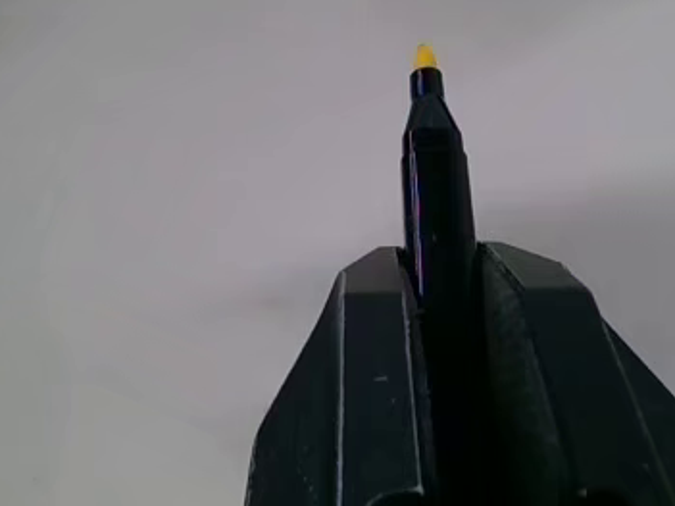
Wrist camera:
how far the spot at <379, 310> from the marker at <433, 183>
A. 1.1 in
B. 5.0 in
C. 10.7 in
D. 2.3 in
A.
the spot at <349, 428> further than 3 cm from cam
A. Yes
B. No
A.
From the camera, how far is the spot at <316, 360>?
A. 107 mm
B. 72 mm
B.
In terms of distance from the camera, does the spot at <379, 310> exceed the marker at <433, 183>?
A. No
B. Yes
A.
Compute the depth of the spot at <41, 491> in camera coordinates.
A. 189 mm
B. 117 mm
A.
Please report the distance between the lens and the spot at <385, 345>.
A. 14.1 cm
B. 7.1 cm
B.
